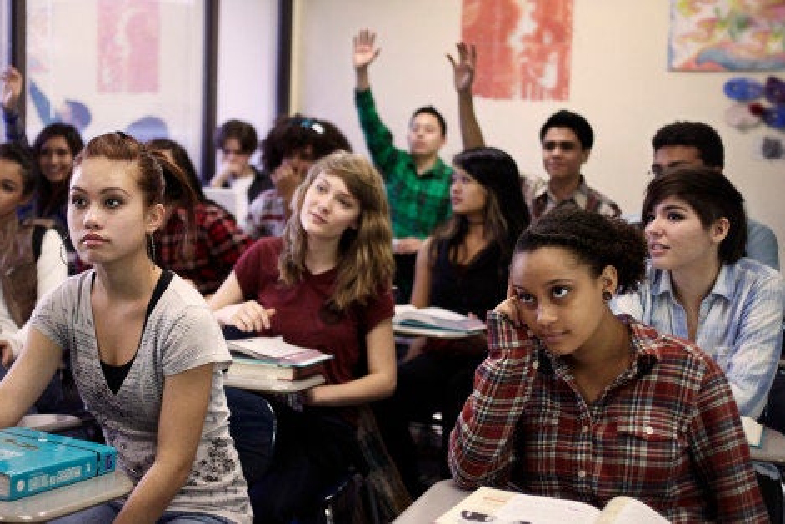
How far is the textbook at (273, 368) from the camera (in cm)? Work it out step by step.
Edges: (227, 368), (324, 369)
Physical size ≈ 24.5 cm
Size in the image = √((324 - 227)² + (369 - 368)²) = 97 px
Focal length ≈ 1130 px
Depth = focal length × physical size / size in the image = 1130 × 24.5 / 97 = 285.4 cm
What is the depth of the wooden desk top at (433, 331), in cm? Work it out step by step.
Edges: (393, 331), (482, 333)
Physical size ≈ 28.9 cm
Size in the image = √((482 - 393)² + (333 - 331)²) = 89 px
Depth = focal length × physical size / size in the image = 1130 × 28.9 / 89 = 366.9 cm
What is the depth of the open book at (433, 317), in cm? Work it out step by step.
Edges: (392, 318), (485, 326)
Physical size ≈ 31.0 cm
Size in the image = √((485 - 392)² + (326 - 318)²) = 93 px
Depth = focal length × physical size / size in the image = 1130 × 31.0 / 93 = 376.7 cm
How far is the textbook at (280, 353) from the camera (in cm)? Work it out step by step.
Edges: (230, 340), (325, 360)
Physical size ≈ 25.3 cm
Size in the image = √((325 - 230)² + (360 - 340)²) = 97 px
Depth = focal length × physical size / size in the image = 1130 × 25.3 / 97 = 294.7 cm
